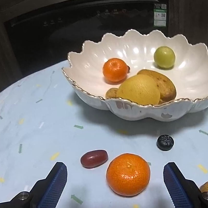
In this image, the depth of the oven near (x=90, y=24) is roughly 19.4 inches.
The depth at the blue cloth near (x=26, y=128) is 9.7 inches.
The dark red date near (x=94, y=158) and the oven near (x=90, y=24) sit about 18.2 inches from each other.
As far as I can tell, the dark red date near (x=94, y=158) is 7.0 inches from the camera.
In this photo, of the dark blueberry-like fruit near (x=164, y=142) and the white scalloped bowl near (x=194, y=81), the one closer to the camera is the dark blueberry-like fruit.
